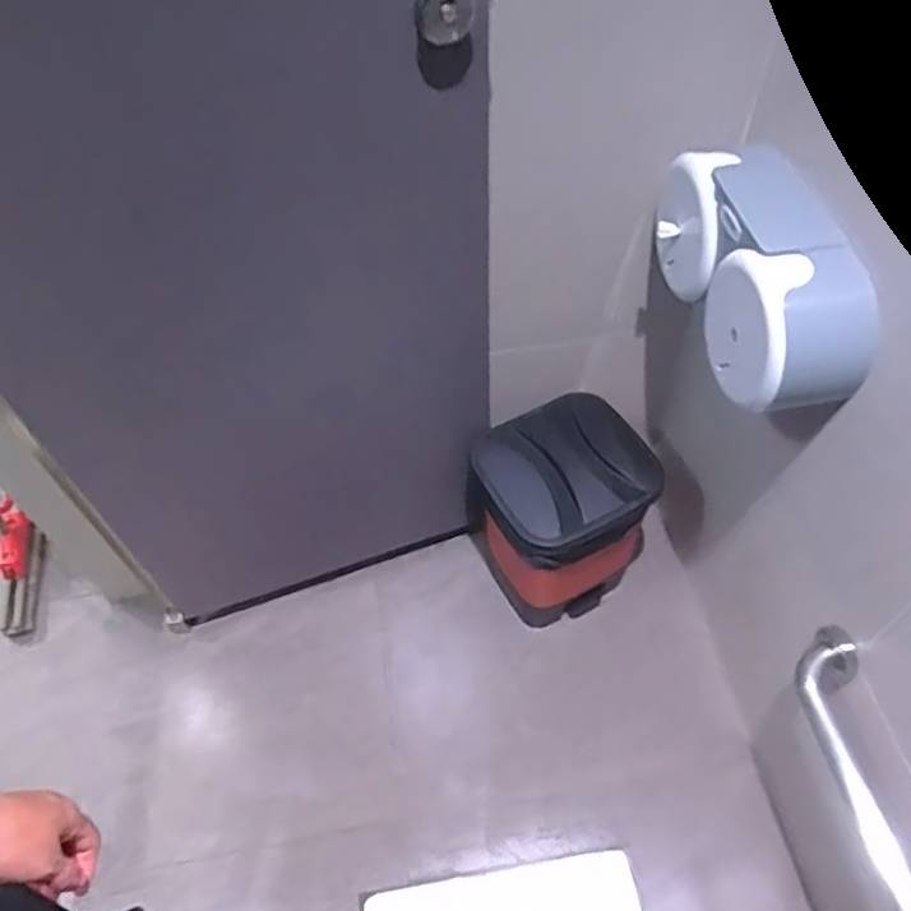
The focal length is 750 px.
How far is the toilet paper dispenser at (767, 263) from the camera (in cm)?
94.0
